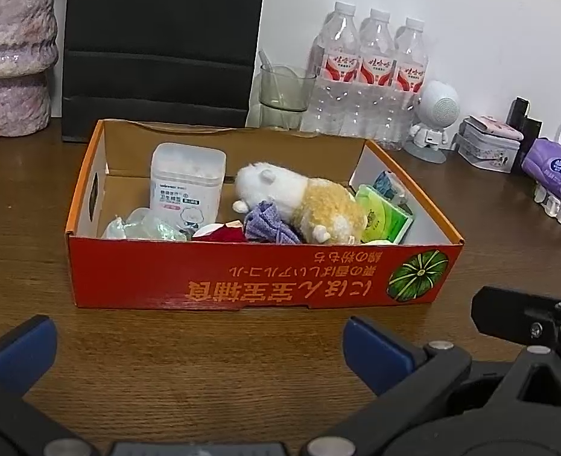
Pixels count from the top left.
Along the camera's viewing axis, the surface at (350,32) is 0.648 m out.
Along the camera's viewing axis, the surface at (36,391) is 0.254 m out.
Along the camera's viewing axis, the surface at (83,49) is 0.510 m out.
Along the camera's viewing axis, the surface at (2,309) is 0.302 m out.
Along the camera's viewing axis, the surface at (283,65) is 0.699 m out.
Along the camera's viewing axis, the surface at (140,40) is 0.524 m out.
